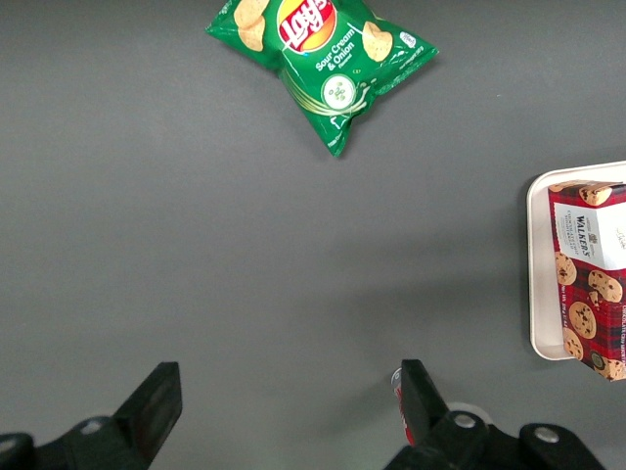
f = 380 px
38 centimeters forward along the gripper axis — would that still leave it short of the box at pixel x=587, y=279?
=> nope
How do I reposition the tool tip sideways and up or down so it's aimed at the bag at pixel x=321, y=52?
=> right 1.9 centimeters / up 20.6 centimeters
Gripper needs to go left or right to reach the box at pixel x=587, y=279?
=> right
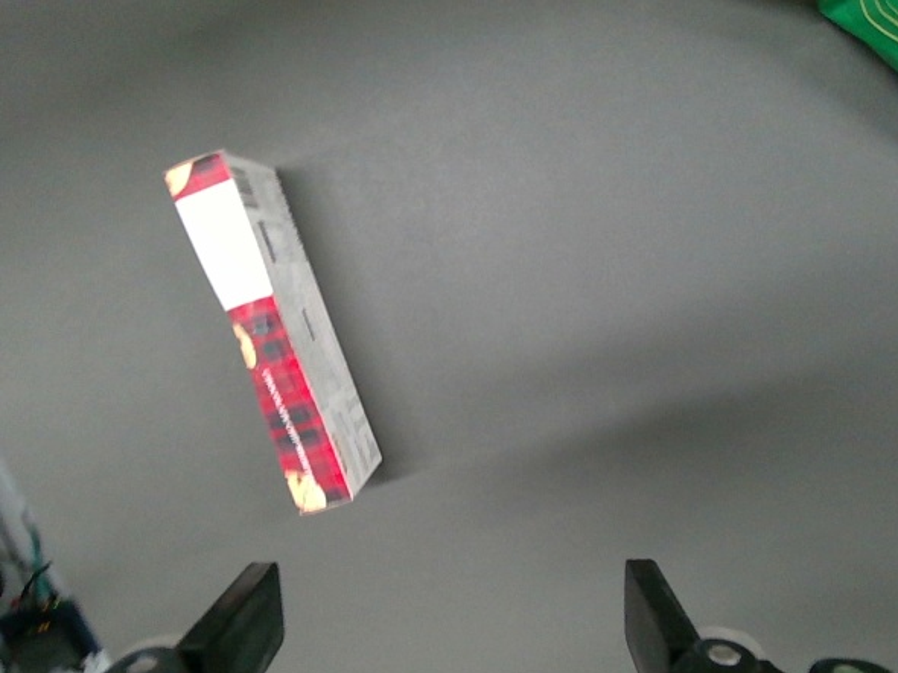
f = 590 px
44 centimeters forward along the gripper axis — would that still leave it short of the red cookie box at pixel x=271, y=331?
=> nope
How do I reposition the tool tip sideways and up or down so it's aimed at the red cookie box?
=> left 12.6 centimeters / up 4.3 centimeters
